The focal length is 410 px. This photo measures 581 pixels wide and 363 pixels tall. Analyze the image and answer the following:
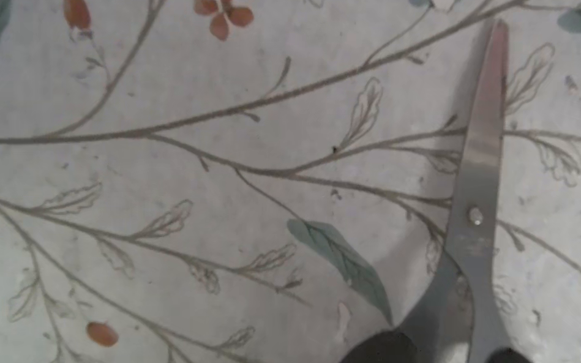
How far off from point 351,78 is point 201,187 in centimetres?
4.1

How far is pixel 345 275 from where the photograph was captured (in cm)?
9.4

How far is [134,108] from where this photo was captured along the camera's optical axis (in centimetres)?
9.6

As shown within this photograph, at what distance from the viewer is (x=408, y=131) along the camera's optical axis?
0.090 meters

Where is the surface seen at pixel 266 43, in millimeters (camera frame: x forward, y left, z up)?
(92, 5, 28)

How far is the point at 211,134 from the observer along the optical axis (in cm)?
9.5

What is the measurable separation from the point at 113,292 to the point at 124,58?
51 mm

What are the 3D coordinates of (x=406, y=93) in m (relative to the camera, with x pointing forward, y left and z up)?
(0.090, -0.026, 0.018)

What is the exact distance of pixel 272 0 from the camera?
0.091 m

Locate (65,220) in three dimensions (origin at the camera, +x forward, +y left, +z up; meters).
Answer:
(0.100, 0.052, -0.009)

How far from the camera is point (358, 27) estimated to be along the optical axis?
0.294ft

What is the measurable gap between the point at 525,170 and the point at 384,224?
0.108 ft

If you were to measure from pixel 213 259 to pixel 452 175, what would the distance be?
0.058 meters

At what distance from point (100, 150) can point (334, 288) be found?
61 millimetres

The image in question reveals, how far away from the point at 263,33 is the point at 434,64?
3.8 centimetres

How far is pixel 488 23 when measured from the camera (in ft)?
0.284

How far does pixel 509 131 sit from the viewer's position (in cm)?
8.8

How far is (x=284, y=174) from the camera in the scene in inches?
3.70
